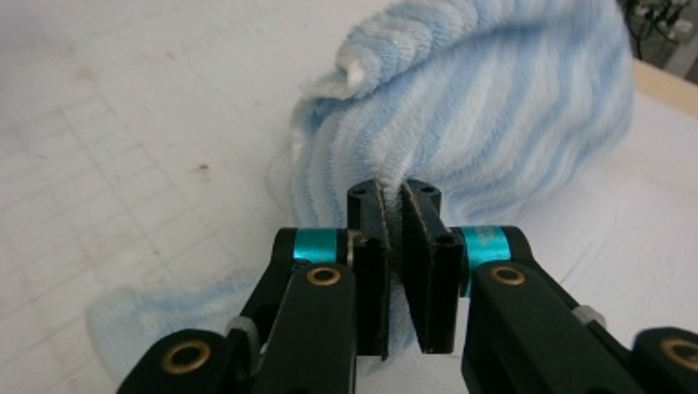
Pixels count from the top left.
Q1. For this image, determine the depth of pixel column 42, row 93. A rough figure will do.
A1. Roughly 24 cm from the viewpoint.

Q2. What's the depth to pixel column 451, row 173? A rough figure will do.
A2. Its depth is about 14 cm.

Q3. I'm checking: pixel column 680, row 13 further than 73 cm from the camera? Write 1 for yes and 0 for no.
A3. 1

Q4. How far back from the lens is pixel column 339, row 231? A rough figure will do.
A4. The camera is 9 cm from pixel column 339, row 231.

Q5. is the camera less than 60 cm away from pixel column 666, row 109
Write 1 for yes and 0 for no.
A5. 1

